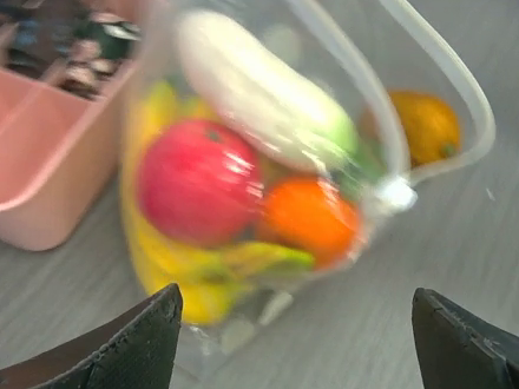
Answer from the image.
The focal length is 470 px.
In the pointing direction, the distance still to close between the jaws and the orange fruit at <307, 217> is 10.0 centimeters.
Moving straight along its axis, the tool tip reaches the level of the food at <294, 123> after 13.7 centimeters.
Measured along the approach axis, the fingertips are short of the red apple by 11.3 centimeters.
Centering the tool tip on the food at <294, 123> calls for a sideways translation of 0.6 centimeters to the left.
The TCP must translate sideways to align with the red apple, by 6.0 centimeters to the left.
